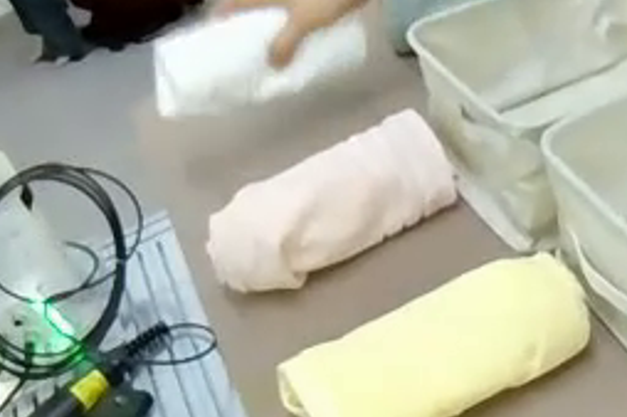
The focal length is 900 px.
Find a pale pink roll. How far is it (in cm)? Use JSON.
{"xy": [381, 181], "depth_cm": 78.9}
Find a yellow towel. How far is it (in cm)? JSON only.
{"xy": [502, 324], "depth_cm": 63.7}
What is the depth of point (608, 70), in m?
0.929
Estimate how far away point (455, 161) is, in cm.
86.6
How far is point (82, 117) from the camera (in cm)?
305.4
